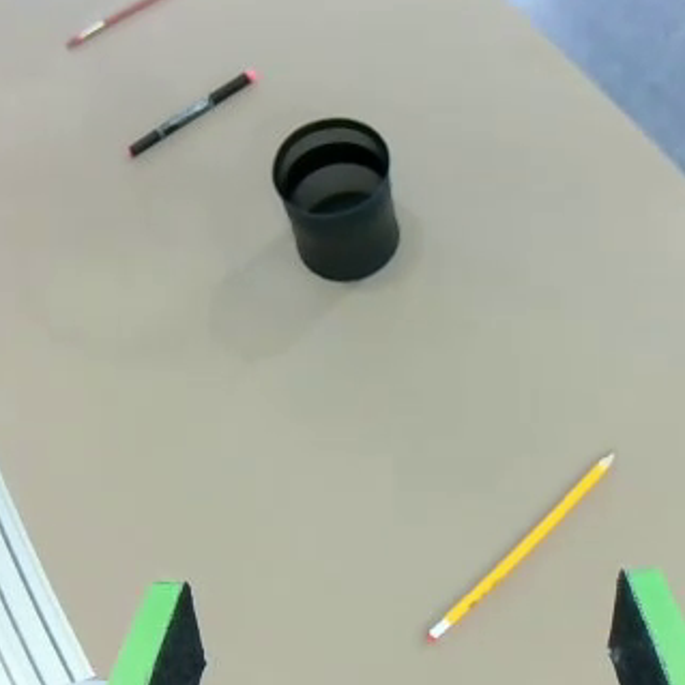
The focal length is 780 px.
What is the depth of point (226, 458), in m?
0.557
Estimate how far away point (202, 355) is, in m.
0.586
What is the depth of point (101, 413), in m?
0.576
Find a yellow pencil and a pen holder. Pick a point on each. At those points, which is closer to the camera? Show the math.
Yellow pencil: at (595, 473), depth ≈ 52.7 cm
Pen holder: at (333, 187), depth ≈ 59.1 cm
Depths: 52.7 < 59.1
Closer: yellow pencil
